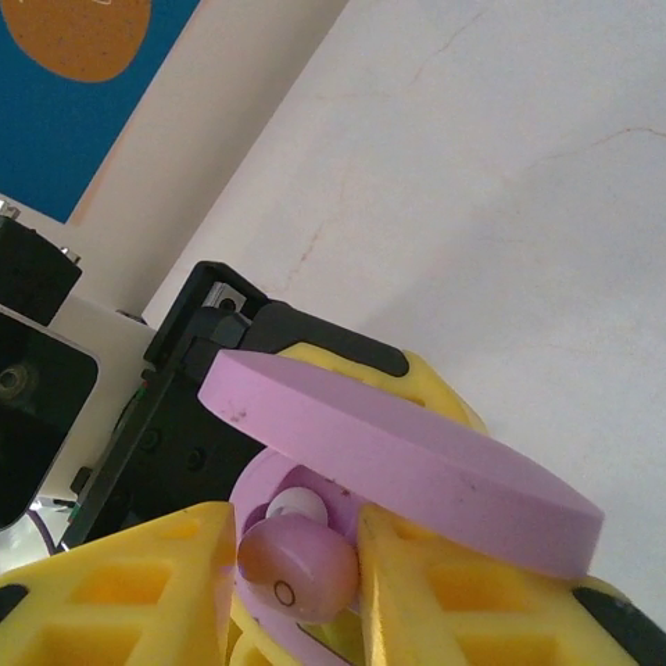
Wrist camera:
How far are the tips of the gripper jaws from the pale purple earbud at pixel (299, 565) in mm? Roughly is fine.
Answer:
About 11 mm from the pale purple earbud at pixel (299, 565).
